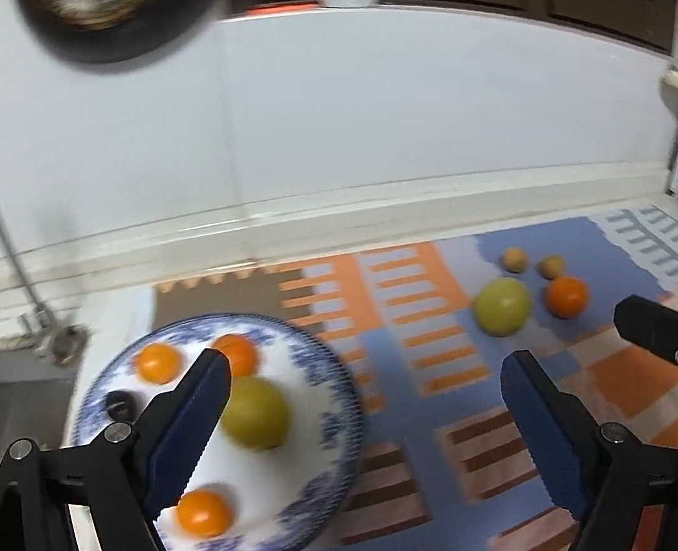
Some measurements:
How far away does the surface at [540, 168] sit from the point where this was shot? (in metres) Reply in plain English. Answer: The camera is separated from the surface at [540, 168] by 0.437 m.
How far does the surface at [397, 356] lie from the point of view of this shot? (in metres) Reply in plain English. Answer: The camera is separated from the surface at [397, 356] by 0.294 m.
Compute the depth of the surface at [100, 43] in camera coordinates. (in metres) Reply in plain English. Answer: Looking through the camera, the surface at [100, 43] is about 0.228 m away.
How far back from the lens is the surface at [278, 179]? (in metres) Reply in plain English. Answer: The surface at [278, 179] is at a depth of 0.371 m.
At what distance from the camera does the surface at [474, 382] appear? (in metres) Reply in plain English. Answer: Measured from the camera, the surface at [474, 382] is 0.267 m away.
